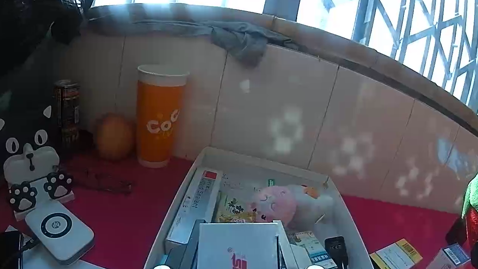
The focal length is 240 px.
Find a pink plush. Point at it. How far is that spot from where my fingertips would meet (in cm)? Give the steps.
Where the fingertips would meet: pixel (237, 226), depth ≈ 13.1 cm
Pink plush: pixel (274, 203), depth ≈ 29.3 cm
Forward = object depth - fingertip depth = 29.3 - 13.1 = 16.2 cm
Right of the fingertips ≈ 4.6 cm
Down from the fingertips ≈ 1.4 cm
Straight-line distance = sqrt(forward^2 + right^2 + down^2) = sqrt(16.2^2 + 4.6^2 + 1.4^2) = 16.9 cm
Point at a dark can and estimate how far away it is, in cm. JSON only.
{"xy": [65, 88], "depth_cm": 31.3}
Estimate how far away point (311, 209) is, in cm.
31.5
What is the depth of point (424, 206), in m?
0.500
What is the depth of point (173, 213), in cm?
27.1
